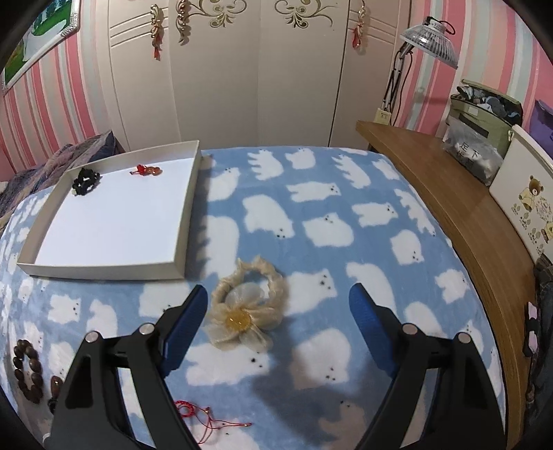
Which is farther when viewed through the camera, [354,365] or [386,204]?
[386,204]

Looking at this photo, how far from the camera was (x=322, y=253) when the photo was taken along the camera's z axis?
0.229 metres

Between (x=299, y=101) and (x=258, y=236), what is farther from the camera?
(x=299, y=101)

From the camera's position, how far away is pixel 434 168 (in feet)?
1.344

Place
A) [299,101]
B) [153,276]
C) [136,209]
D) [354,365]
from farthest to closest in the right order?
[299,101], [136,209], [153,276], [354,365]

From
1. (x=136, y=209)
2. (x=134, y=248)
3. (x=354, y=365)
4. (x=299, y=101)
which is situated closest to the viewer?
(x=354, y=365)

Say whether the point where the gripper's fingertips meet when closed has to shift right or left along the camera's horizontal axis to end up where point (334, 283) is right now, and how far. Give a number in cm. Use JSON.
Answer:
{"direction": "right", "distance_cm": 5.7}

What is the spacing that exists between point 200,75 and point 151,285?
3.094 ft

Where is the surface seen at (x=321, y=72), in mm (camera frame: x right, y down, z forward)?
(212, -739, 806)

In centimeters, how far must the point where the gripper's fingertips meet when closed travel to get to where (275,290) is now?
6.4

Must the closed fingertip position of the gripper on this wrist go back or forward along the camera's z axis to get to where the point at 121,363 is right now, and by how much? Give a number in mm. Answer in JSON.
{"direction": "back", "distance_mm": 76}

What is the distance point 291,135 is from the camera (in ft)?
3.462

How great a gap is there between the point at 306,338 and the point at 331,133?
112.4cm

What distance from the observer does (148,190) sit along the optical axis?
0.284 meters

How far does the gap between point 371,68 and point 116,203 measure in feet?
3.935

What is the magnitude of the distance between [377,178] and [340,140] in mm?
898

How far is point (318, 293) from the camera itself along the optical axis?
0.654 ft

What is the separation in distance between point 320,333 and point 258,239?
12.1cm

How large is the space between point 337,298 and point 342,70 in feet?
3.497

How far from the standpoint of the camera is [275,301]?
190 millimetres

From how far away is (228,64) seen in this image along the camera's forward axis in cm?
72.3

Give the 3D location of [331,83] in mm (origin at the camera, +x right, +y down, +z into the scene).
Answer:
(272, -711, 849)

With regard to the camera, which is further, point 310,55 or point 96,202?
point 310,55

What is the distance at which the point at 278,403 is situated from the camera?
131 mm

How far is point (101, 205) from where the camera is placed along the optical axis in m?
0.259

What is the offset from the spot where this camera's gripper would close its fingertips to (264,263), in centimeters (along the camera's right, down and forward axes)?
(-1.2, -0.2, 6.8)

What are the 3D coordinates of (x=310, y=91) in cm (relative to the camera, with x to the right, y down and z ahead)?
(16.6, -66.5, 87.7)
